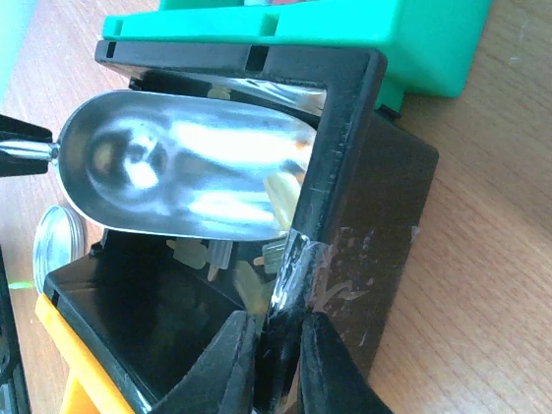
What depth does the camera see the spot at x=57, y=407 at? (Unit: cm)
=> 34.1 centimeters.
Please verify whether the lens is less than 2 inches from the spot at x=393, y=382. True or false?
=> False.
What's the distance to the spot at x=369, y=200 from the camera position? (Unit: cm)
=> 10.5 centimeters.
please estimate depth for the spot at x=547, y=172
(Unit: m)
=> 0.123 meters.
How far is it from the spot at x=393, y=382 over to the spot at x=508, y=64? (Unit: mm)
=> 125 millimeters.
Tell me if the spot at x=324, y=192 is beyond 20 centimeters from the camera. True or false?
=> False.
